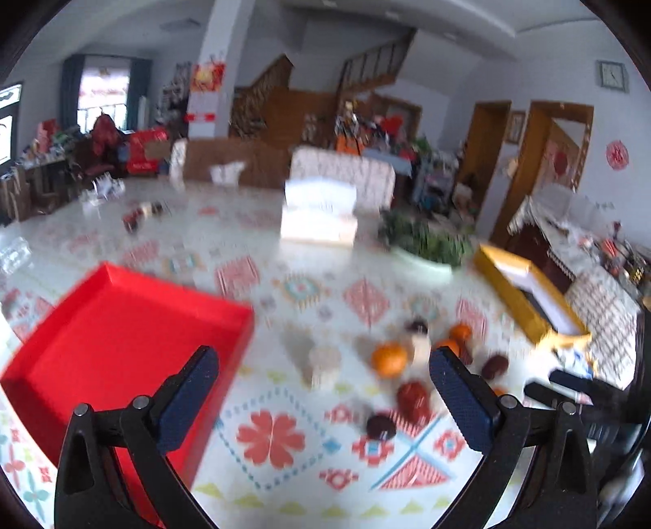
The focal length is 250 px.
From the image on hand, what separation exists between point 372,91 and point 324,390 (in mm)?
5035

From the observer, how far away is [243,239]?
425 mm

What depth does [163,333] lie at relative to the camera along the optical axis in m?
0.22

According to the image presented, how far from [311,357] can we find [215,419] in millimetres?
101

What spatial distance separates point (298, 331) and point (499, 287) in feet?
1.42

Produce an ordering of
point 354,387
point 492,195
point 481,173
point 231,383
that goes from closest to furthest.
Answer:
point 231,383
point 354,387
point 492,195
point 481,173

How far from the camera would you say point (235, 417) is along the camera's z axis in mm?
175

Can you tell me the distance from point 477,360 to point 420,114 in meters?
5.06

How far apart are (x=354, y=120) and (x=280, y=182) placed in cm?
228.9

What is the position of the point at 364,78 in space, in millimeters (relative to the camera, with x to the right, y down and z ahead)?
(765, -3752, 3666)

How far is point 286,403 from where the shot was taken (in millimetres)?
197

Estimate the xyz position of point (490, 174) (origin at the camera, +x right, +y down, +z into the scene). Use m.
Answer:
(2.208, -1.328, 2.609)

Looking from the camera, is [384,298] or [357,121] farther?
[357,121]

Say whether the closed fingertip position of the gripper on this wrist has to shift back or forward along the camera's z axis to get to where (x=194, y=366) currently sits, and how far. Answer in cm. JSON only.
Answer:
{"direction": "back", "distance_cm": 4.5}

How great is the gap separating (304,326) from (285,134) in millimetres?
3759

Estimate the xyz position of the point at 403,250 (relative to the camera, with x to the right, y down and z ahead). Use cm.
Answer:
(14.8, -4.6, 45.7)

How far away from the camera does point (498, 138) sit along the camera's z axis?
92.98 inches

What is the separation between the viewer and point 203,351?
0.10 metres

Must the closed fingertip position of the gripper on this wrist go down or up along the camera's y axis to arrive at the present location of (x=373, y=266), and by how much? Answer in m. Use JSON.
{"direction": "up", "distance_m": 0.048}

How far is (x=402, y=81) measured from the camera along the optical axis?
11.602 ft

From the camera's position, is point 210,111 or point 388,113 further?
point 388,113

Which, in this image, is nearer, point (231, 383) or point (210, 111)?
point (231, 383)

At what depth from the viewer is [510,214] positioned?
217.1cm

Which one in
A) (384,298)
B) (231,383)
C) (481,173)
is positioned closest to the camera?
(231,383)

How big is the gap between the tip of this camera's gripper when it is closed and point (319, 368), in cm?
8.7

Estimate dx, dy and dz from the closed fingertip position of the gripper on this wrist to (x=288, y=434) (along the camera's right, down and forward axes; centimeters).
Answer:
(-2.9, 9.5, 4.2)

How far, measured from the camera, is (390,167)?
91.6 centimetres
